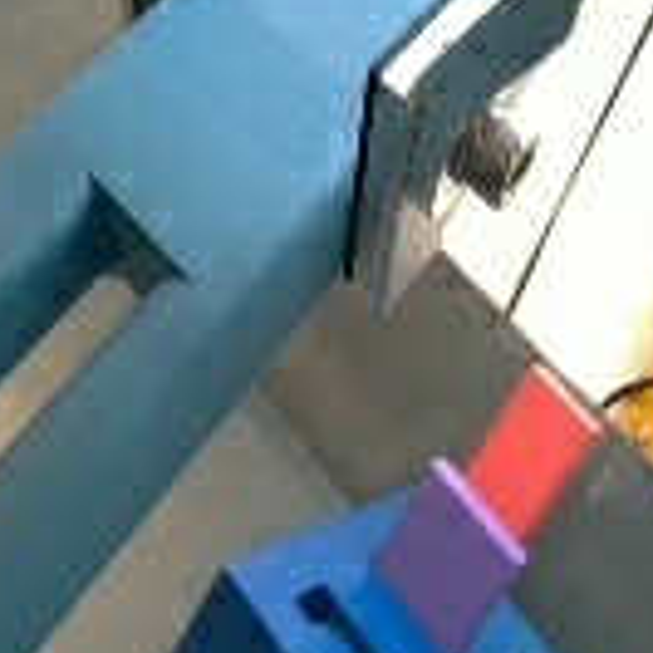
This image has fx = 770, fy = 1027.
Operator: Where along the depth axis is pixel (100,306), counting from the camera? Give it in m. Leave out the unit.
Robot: 0.503
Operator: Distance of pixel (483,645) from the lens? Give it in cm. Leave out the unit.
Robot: 41.4
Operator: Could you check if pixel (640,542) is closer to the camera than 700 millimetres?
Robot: yes
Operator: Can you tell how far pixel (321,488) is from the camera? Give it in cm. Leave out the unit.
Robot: 54.4
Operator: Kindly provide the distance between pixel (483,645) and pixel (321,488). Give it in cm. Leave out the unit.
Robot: 16.0
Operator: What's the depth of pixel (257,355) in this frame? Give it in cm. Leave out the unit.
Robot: 17.7
